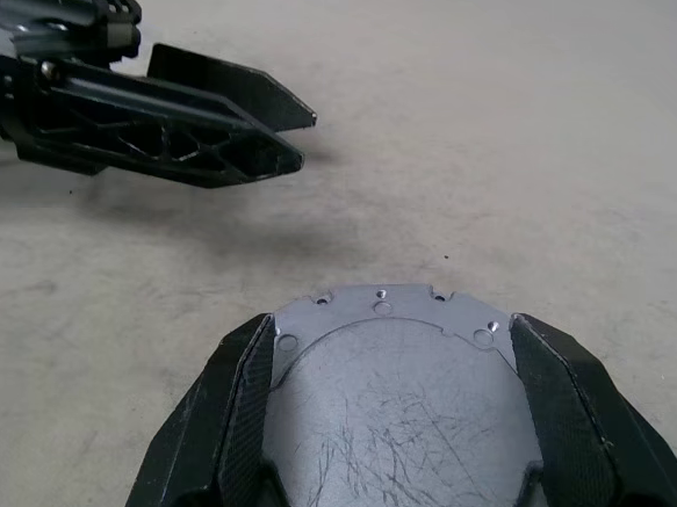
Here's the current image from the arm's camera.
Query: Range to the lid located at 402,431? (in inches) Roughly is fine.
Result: Around 4 in.
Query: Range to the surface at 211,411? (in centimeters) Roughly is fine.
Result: Around 7 cm.
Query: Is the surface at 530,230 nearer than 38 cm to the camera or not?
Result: Yep.
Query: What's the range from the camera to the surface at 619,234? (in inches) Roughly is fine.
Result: Around 7 in.
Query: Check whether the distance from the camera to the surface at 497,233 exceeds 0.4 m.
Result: Nope.
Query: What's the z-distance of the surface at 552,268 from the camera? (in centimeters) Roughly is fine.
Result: Around 17 cm.
